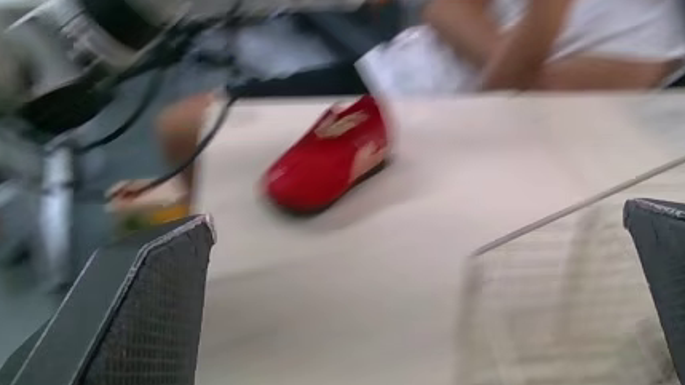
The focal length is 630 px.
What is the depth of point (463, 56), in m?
1.097
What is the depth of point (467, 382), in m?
0.418
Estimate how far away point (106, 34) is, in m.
0.384
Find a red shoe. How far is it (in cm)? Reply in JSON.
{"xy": [345, 147], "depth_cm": 57.3}
